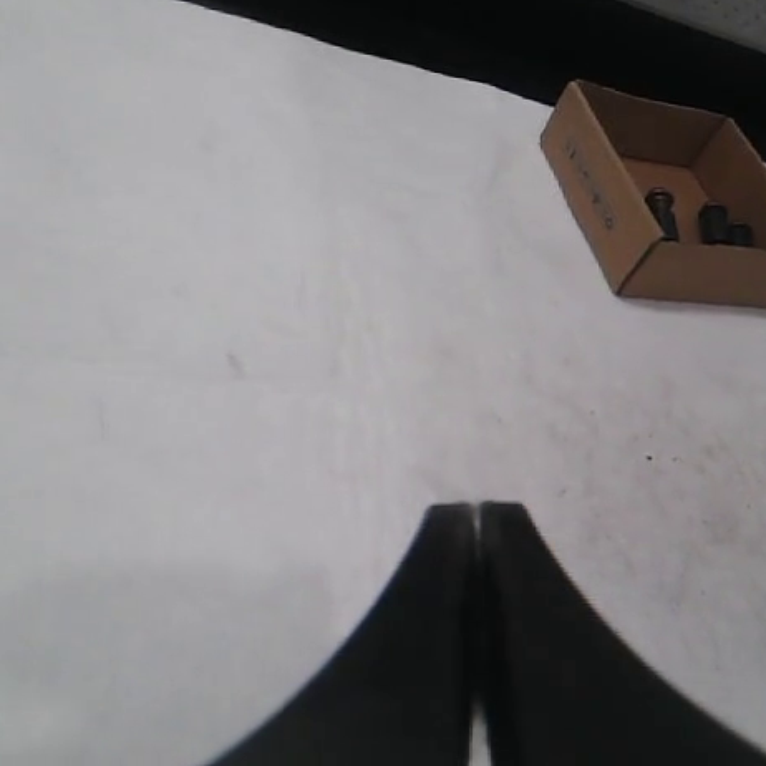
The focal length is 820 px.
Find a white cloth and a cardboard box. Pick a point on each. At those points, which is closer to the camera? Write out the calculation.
White cloth: pixel (276, 300), depth ≈ 39.0 cm
Cardboard box: pixel (619, 164), depth ≈ 50.1 cm
Compare the depths: 39.0 < 50.1
Answer: white cloth
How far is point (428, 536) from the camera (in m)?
0.103
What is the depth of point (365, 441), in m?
0.358
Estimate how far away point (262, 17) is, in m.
0.566
